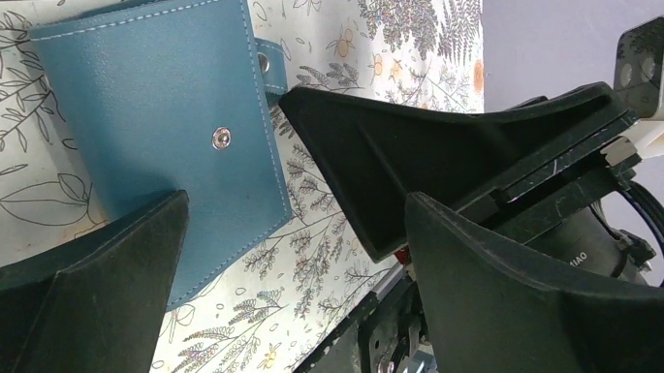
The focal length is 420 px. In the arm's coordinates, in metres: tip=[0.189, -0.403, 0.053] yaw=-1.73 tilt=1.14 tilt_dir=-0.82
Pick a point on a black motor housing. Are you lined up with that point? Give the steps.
Black motor housing: pixel (589, 252)
Where the gripper would land if lowered vertically: (246, 192)
Gap right in the image ≈ 0.072 m
Gap up in the image ≈ -0.021 m
Image right, in the arm's axes = (cos(yaw), sin(yaw)) = (cos(-1.73), sin(-1.73)) = (-0.159, -0.987)
Image up, in the arm's axes = (-sin(yaw), cos(yaw)) = (0.987, -0.159)
Move = gap right × image right + gap up × image up = 0.072 × (-0.159, -0.987) + (-0.021) × (0.987, -0.159) = (-0.032, -0.068) m
Goal = tip + move = (0.189, -0.403) + (-0.032, -0.068) = (0.157, -0.471) m
Distance to move = √((-0.032)² + (-0.068)²) = 0.075 m
Lined up (within 0.02 m)? 0.075 ≥ 0.02, so no
